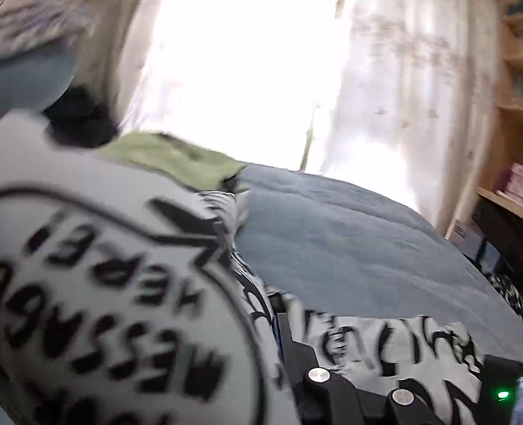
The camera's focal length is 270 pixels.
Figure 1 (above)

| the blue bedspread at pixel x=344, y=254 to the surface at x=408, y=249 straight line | 245mm. |
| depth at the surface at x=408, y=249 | 650mm. |
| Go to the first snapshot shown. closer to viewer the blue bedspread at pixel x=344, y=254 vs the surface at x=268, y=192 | The blue bedspread at pixel x=344, y=254. |
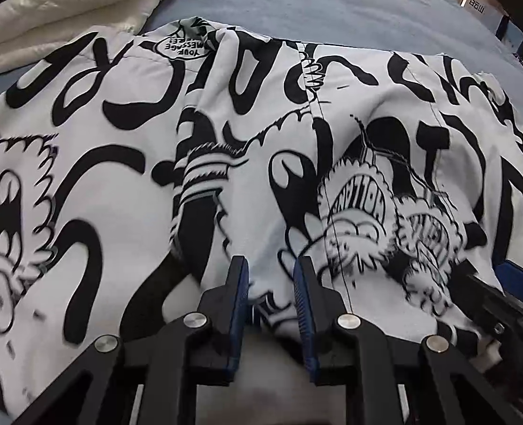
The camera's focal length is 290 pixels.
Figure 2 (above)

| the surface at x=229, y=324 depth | 77mm. |
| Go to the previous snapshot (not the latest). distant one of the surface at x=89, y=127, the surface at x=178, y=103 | The surface at x=178, y=103. |
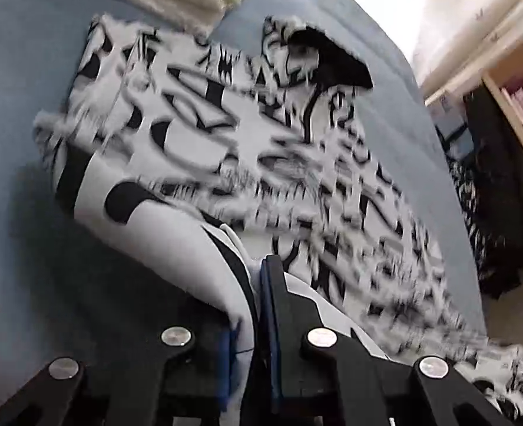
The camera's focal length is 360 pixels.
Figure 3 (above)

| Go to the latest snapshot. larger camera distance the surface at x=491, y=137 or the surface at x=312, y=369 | The surface at x=491, y=137. |
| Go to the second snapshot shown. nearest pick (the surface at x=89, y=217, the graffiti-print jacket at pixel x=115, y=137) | The surface at x=89, y=217. |
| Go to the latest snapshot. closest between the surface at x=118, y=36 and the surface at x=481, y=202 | The surface at x=118, y=36. |
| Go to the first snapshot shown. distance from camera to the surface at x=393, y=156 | 1167mm. |
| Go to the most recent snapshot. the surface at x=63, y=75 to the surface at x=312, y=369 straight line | 379mm. |
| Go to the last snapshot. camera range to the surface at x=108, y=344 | 236mm. |
